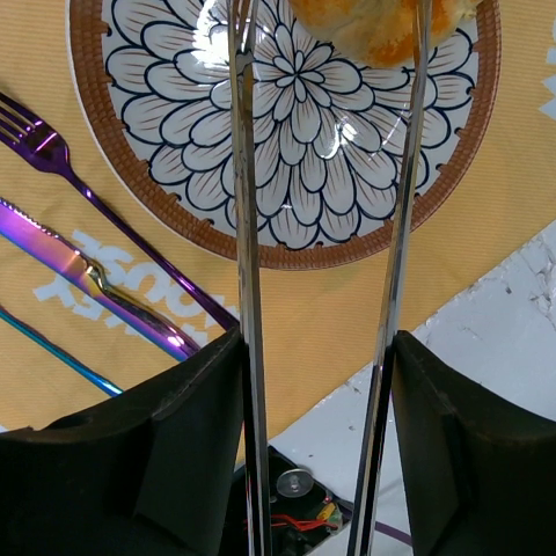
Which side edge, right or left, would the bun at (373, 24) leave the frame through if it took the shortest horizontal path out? right
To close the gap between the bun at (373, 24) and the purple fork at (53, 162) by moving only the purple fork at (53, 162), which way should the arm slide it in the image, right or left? right
